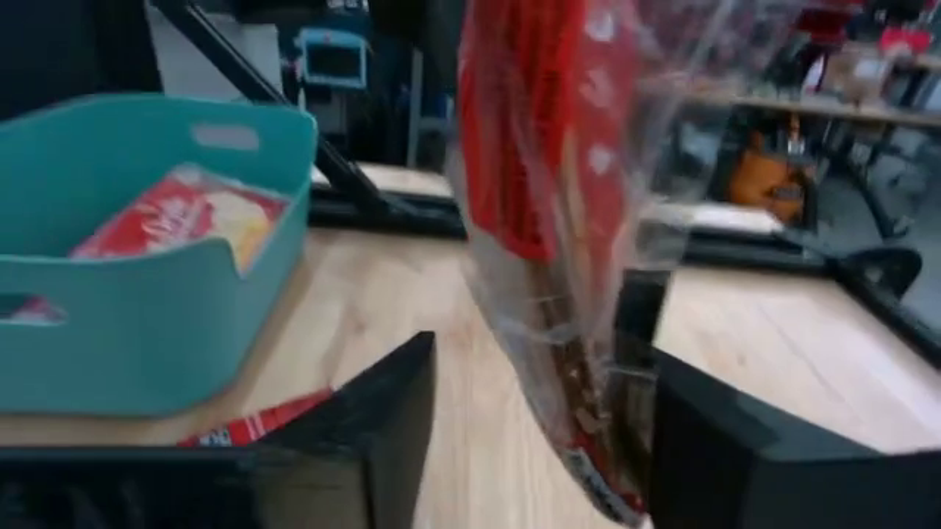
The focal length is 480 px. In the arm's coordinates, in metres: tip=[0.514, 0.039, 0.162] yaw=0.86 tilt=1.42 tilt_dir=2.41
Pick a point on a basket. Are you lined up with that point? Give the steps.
Basket: at (147, 279)
Spot straight below the gripper: below the image
Error right in the image: about -0.152 m
Error up in the image: about 0.096 m
Image right, in the arm's axes = (cos(yaw), sin(yaw)) = (cos(0.86), sin(0.86)) = (0.652, 0.758)
Image up, in the arm's axes = (-sin(yaw), cos(yaw)) = (-0.758, 0.652)
Move = error right * image right + error up * image up = -0.152 * (0.652, 0.758) + 0.096 * (-0.758, 0.652) = (-0.172, -0.053) m
Goal = tip + move = (0.514, 0.039) + (-0.172, -0.053) = (0.342, -0.014) m
Distance to move = sqrt((-0.172)^2 + (-0.053)^2) = 0.180 m
Lined up (within 0.02 m)? 0.180 >= 0.02, so no
